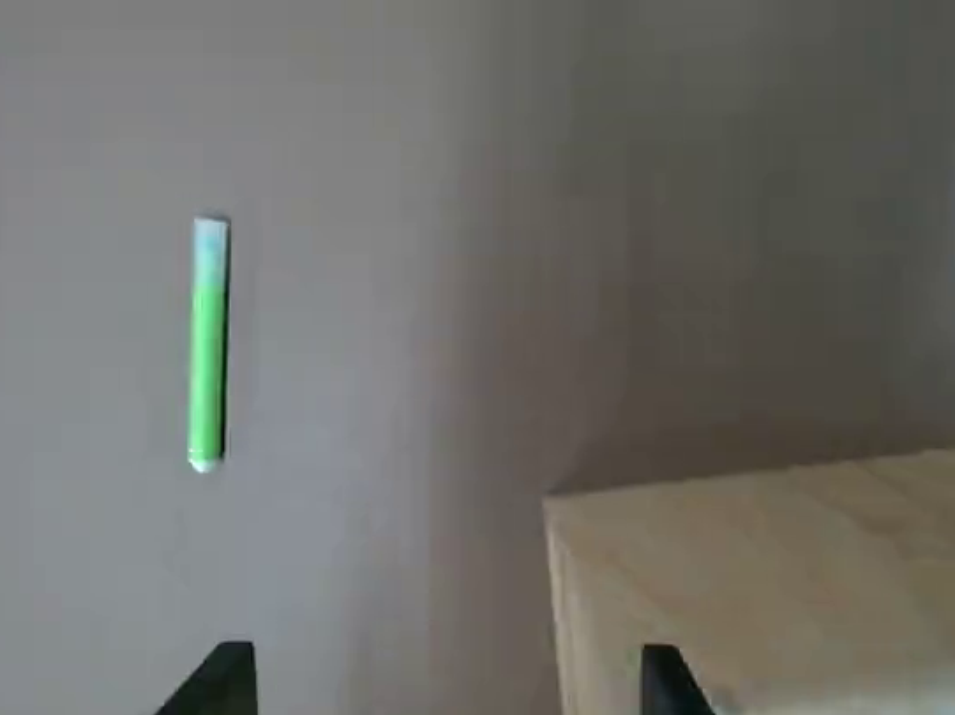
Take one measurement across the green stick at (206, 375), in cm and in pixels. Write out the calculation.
Real span ≈ 13.5 cm
Edge pixels: (204, 472), (211, 219)
Span in pixels = √((211 - 204)² + (472 - 219)²) = 253 px
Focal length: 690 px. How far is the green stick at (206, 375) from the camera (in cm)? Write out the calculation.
Depth = focal length × real span / span in pixels = 690 × 13.5 / 253 = 36.8 cm
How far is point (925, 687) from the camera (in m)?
0.198
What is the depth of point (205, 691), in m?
0.119
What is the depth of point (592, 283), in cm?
36.6
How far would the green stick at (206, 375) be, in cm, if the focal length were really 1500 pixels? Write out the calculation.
Depth = focal length × real span / span in pixels = 1500 × 13.5 / 253 = 80.0 cm
